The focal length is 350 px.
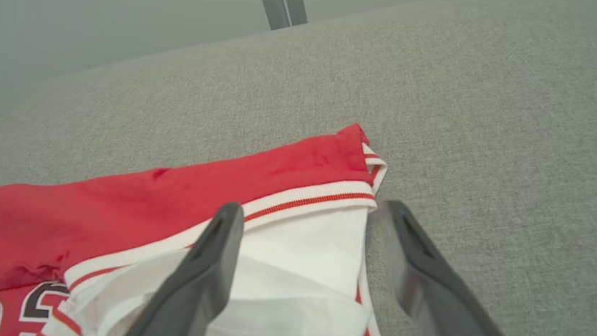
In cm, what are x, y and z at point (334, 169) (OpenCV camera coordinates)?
(2.0, 0.1, 19.2)

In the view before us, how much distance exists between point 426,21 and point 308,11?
39.6cm

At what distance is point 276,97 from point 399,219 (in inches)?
8.05

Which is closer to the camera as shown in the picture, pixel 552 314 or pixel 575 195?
pixel 552 314

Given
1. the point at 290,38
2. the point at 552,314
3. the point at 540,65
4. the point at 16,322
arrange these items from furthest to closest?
1. the point at 290,38
2. the point at 540,65
3. the point at 16,322
4. the point at 552,314

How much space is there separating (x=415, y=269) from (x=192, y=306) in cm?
4.9

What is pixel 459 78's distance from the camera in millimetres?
250

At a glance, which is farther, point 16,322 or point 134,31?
point 134,31

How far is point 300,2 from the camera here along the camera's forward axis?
2.196 ft

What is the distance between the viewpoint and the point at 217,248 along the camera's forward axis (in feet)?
0.28

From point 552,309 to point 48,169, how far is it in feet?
1.13

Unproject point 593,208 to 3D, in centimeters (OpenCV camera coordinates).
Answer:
(14.0, 1.9, 16.3)

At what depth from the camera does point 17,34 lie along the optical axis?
75.1 centimetres

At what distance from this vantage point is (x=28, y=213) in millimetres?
209

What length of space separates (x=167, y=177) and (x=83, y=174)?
10.0 cm

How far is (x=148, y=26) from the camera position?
71.8cm

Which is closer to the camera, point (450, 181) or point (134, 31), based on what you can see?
point (450, 181)

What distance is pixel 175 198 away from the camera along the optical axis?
0.20 meters

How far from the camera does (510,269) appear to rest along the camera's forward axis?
0.15 m

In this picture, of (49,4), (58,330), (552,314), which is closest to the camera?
(552,314)

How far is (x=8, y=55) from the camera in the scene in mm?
786

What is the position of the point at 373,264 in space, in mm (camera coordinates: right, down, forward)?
(36, 46, 166)

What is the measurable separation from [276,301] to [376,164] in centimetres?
9.5
